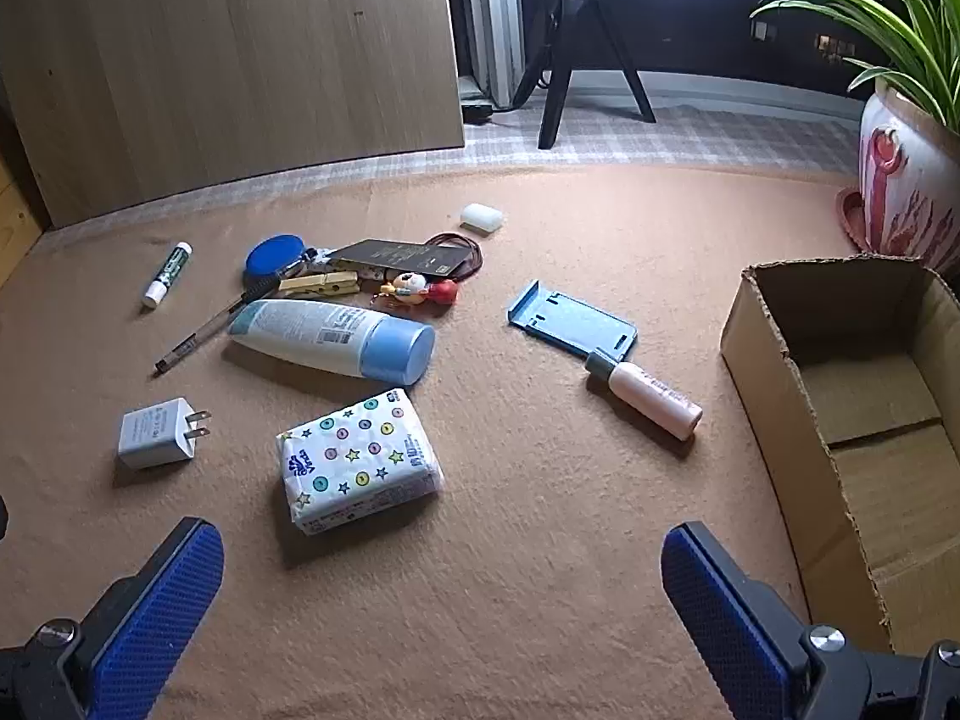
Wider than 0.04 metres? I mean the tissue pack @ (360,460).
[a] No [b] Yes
b
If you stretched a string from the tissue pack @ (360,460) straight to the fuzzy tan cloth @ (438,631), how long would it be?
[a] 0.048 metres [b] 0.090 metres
b
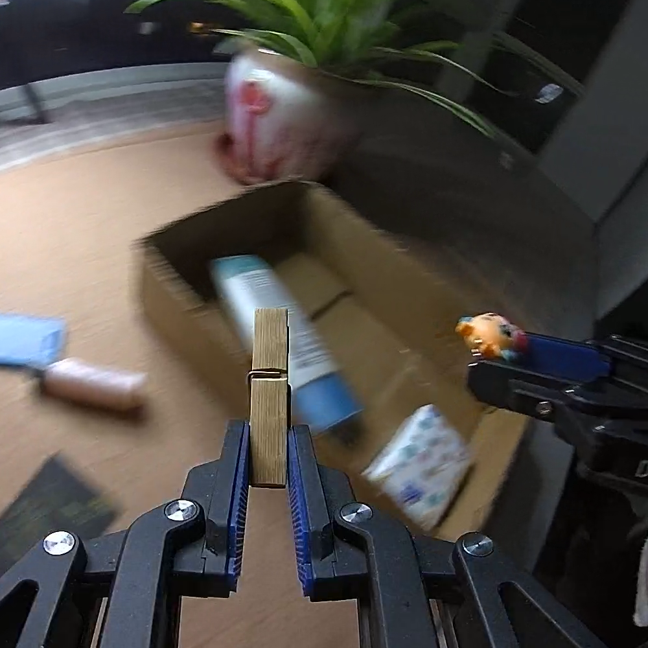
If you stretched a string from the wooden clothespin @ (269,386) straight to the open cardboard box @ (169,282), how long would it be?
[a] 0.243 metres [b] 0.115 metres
b
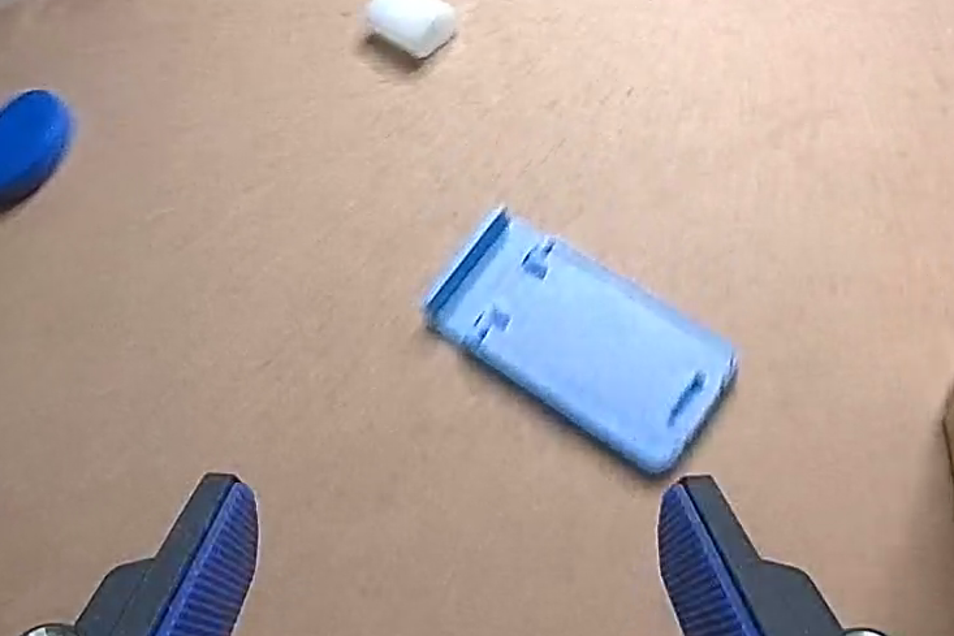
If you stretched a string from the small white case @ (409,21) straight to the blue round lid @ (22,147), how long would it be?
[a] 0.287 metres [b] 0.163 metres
b
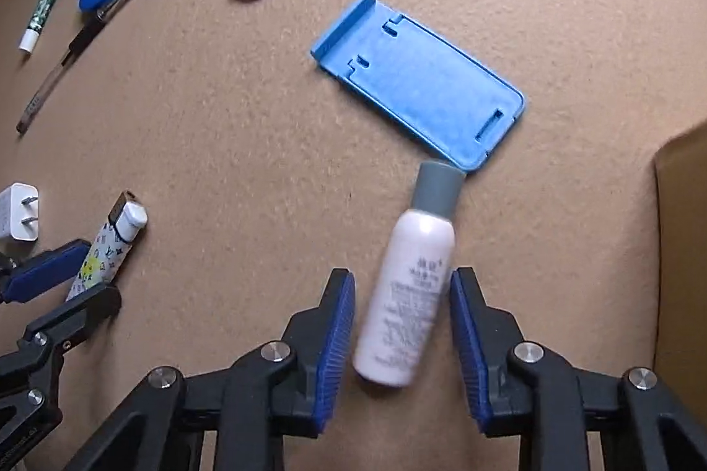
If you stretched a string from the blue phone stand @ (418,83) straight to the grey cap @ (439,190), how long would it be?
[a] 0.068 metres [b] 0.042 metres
b
